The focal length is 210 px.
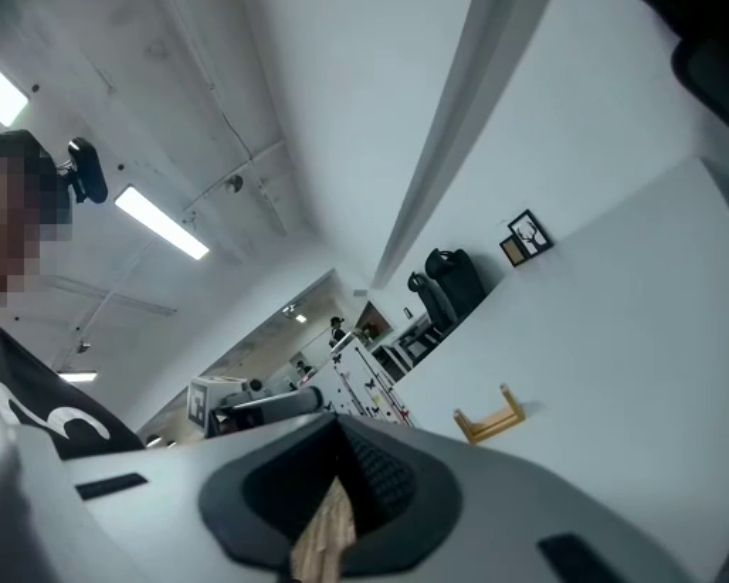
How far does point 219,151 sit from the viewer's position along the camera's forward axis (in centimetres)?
164.3

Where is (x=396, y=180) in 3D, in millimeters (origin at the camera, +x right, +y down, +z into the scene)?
(188, -639, 1184)

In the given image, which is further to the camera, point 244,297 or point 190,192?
point 244,297

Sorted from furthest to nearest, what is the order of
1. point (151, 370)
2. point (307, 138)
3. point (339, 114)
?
point (151, 370), point (307, 138), point (339, 114)

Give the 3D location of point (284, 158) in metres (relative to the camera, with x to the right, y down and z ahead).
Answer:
(-0.853, -1.490, 2.104)

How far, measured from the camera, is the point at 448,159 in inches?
38.10

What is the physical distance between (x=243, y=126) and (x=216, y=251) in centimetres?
181.9

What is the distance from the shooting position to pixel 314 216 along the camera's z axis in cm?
286.4

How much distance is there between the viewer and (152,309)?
94.33 inches

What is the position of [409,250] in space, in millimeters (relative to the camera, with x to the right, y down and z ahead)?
(388, -359, 1855)

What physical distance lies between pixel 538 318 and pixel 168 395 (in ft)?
14.08

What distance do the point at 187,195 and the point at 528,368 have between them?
2.72 meters

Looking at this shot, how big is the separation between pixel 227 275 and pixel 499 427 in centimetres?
366.6

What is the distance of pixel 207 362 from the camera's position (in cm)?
262.9

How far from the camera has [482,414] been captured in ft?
1.09

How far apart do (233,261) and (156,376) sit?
7.651 ft

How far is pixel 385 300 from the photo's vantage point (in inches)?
121.06

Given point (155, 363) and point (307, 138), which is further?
point (155, 363)

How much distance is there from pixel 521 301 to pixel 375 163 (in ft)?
3.56

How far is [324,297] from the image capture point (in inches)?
171.04

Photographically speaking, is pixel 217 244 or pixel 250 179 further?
pixel 217 244

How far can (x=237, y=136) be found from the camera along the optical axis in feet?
4.62

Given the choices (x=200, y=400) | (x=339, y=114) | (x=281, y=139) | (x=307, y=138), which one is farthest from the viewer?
(x=281, y=139)
